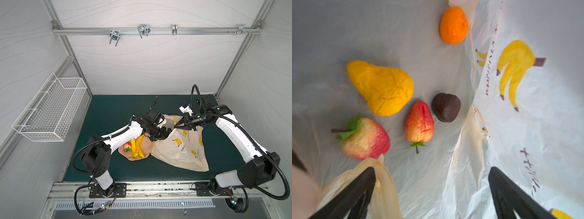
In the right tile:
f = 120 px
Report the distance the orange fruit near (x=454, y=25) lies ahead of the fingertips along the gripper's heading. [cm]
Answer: 19.3 centimetres
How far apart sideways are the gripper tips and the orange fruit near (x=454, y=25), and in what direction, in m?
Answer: right 0.044 metres
